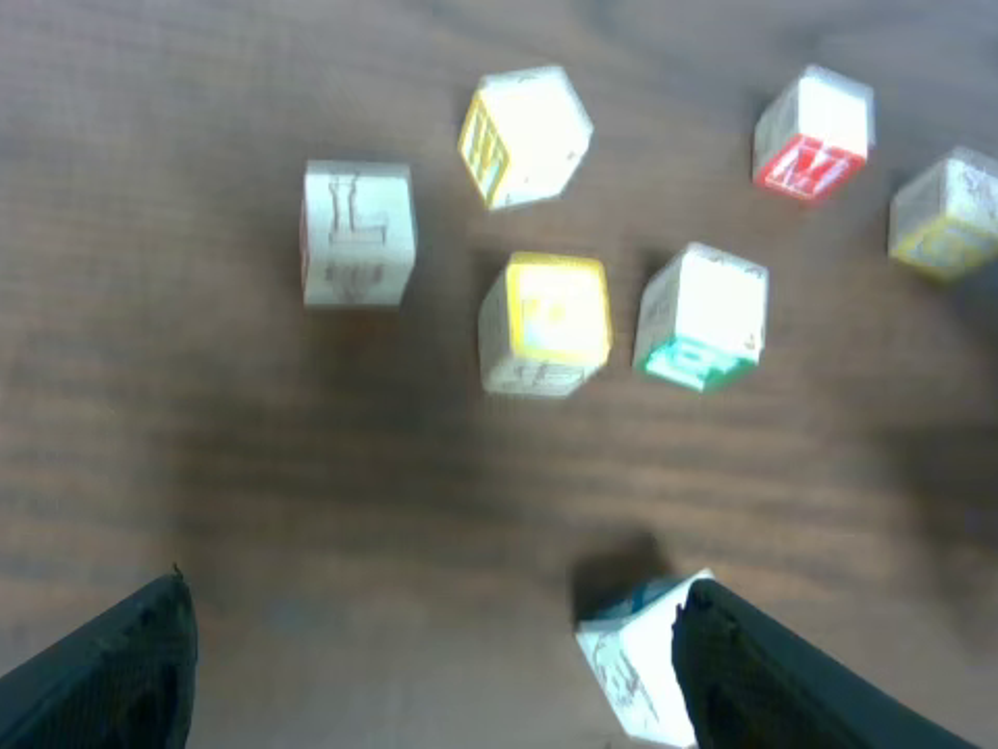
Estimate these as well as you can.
Operator: Am I to the right of the green-marked cube seen at (x=703, y=302), meaning I should slide left?
Robot: no
Operator: Forward distance along the gripper's pointing direction, fingertips to the green-marked cube seen at (x=703, y=302)? Report lengths in cm.
Robot: approximately 13.4 cm
